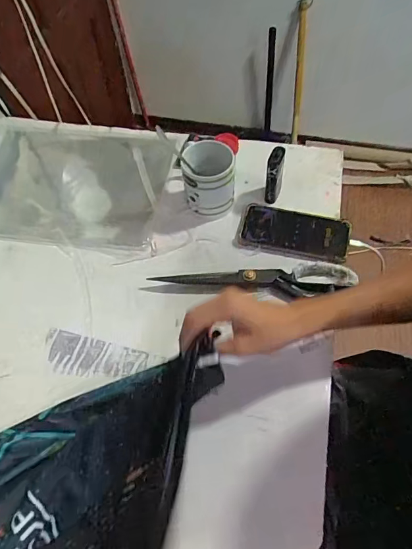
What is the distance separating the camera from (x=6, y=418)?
0.513 metres

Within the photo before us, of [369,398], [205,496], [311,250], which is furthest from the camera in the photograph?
[311,250]

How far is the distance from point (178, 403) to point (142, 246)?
30.0 cm

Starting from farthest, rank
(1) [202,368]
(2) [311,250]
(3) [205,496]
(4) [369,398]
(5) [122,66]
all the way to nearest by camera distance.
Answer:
1. (5) [122,66]
2. (2) [311,250]
3. (4) [369,398]
4. (3) [205,496]
5. (1) [202,368]

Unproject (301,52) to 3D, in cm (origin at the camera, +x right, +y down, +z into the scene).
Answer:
(40.2, -93.9, 171.5)

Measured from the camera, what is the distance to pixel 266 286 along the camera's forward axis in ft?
1.888

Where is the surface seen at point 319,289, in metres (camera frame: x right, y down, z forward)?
(0.160, 0.021, 0.572)

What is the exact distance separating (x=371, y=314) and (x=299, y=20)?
5.044ft

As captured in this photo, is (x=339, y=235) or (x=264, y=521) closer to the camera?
(x=264, y=521)

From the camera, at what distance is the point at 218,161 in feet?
2.116

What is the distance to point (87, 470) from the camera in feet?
1.464

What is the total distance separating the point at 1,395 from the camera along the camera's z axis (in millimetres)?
530

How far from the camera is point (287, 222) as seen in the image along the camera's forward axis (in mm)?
635

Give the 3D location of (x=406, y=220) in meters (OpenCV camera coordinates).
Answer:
(0.829, -0.225, 1.678)

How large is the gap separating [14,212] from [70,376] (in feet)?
1.538

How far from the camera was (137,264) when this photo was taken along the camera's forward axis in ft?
2.020

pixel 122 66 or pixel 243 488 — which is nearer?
pixel 243 488

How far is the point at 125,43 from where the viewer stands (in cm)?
137.7

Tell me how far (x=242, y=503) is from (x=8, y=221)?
0.706 metres

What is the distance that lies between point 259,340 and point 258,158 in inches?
15.62

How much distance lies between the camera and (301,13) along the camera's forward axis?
4.945ft

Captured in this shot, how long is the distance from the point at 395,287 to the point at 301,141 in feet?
4.979
